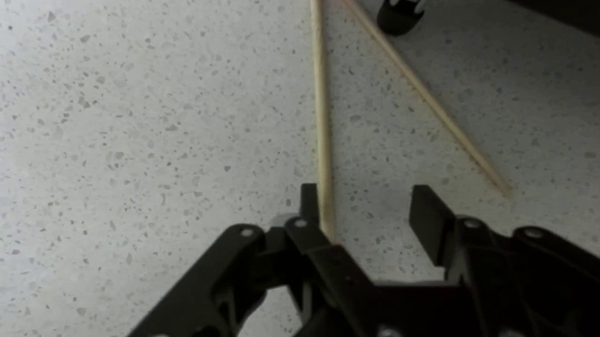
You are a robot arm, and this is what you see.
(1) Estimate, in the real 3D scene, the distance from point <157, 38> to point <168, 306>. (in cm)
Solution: 14.8
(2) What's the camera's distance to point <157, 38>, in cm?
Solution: 18.2
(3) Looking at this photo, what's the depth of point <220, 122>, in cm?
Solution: 18.1
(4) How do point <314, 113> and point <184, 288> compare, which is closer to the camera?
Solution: point <184, 288>
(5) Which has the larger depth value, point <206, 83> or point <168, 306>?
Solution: point <206, 83>
